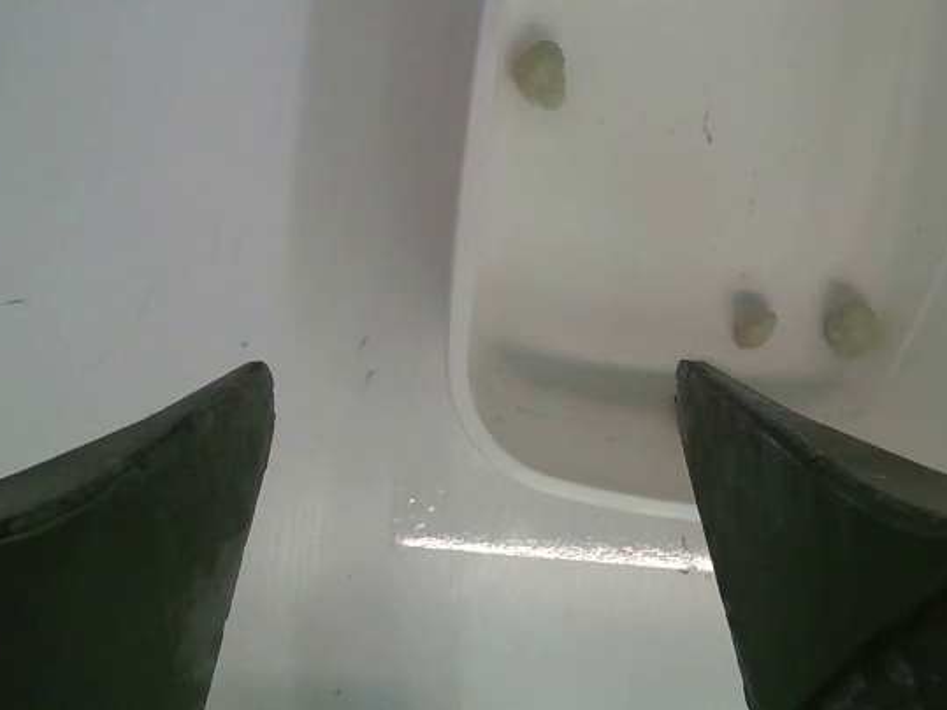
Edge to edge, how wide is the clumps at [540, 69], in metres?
Something like 0.025 m.
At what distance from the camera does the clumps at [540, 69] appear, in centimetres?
The depth is 33.8 cm.
